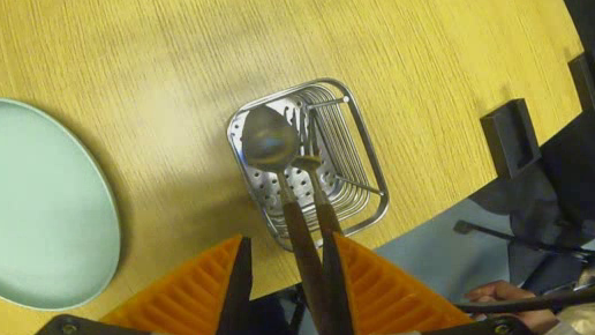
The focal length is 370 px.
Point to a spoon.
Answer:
(269, 139)

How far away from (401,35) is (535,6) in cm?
22.9

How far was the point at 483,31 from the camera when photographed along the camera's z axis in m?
0.342

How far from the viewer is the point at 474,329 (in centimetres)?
7.6

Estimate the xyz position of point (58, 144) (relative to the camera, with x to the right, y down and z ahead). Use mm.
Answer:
(-185, -9, 246)

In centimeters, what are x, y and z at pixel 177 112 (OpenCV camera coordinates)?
(-9.6, -4.7, 28.4)

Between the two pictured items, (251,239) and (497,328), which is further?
(251,239)

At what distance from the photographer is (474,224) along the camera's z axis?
4.125ft

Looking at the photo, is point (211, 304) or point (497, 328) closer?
point (497, 328)

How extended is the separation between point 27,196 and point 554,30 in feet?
2.040

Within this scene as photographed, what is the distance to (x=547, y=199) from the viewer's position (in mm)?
1251

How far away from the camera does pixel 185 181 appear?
0.957 ft

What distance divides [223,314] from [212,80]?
0.234 metres

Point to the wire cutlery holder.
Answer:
(354, 150)

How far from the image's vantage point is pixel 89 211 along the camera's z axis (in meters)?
0.261

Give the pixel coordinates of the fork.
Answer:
[309,165]

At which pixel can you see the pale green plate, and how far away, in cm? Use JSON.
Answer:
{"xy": [20, 202], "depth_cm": 24.9}

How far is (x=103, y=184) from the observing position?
25.3cm

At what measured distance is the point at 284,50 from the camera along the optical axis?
0.974ft

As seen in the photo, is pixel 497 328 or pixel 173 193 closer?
pixel 497 328

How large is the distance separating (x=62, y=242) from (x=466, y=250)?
1.336 m
